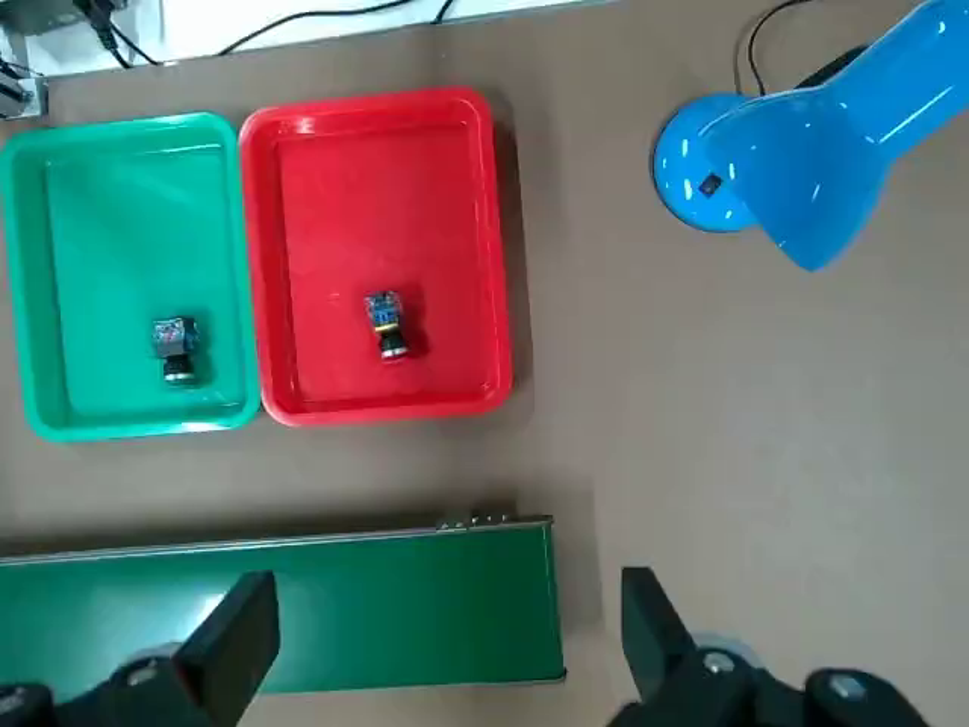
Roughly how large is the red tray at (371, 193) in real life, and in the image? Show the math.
True span ≈ 32.5 cm
Edges: (363, 99), (389, 418)
Apparent span = √((389 − 363)² + (418 − 99)²) = 320 px
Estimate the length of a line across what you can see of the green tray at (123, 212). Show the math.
True span ≈ 32.9 cm
Edges: (114, 122), (143, 433)
Apparent span = √((143 − 114)² + (433 − 122)²) = 312 px
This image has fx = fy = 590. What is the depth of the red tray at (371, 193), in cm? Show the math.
Distance = focal length × true span ÷ apparent span = 590 × 32.5 ÷ 320 = 59.9 cm
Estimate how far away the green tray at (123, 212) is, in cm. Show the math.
Distance = focal length × true span ÷ apparent span = 590 × 32.9 ÷ 312 = 62.2 cm
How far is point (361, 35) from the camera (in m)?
0.622
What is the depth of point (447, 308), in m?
0.624
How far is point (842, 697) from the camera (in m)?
0.086
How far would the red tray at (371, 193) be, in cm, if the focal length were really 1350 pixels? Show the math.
Distance = focal length × true span ÷ apparent span = 1350 × 32.5 ÷ 320 = 137.1 cm
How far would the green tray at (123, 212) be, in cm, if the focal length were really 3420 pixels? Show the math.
Distance = focal length × true span ÷ apparent span = 3420 × 32.9 ÷ 312 = 360.6 cm
